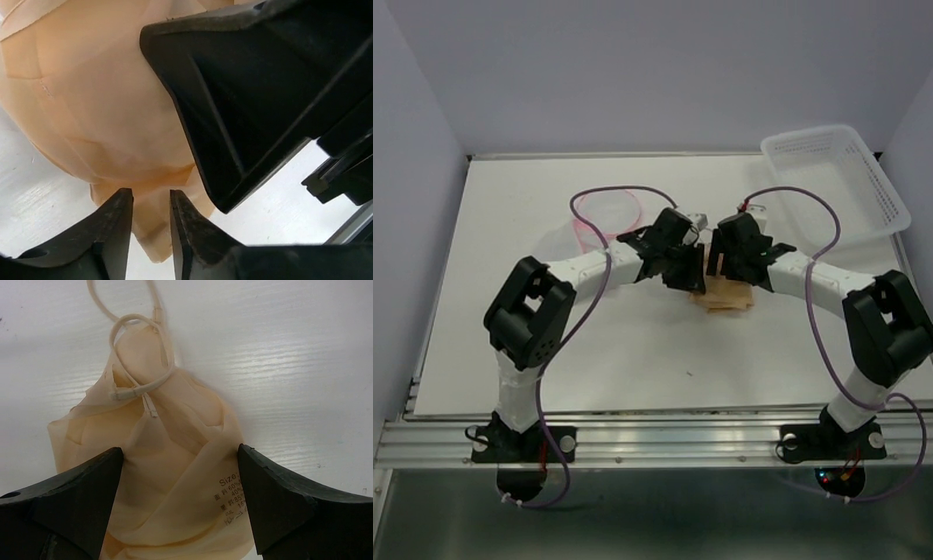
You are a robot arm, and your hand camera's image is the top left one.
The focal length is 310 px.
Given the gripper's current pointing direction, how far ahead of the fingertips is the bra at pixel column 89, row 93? 2.6 cm
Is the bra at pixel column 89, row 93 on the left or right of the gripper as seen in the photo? left
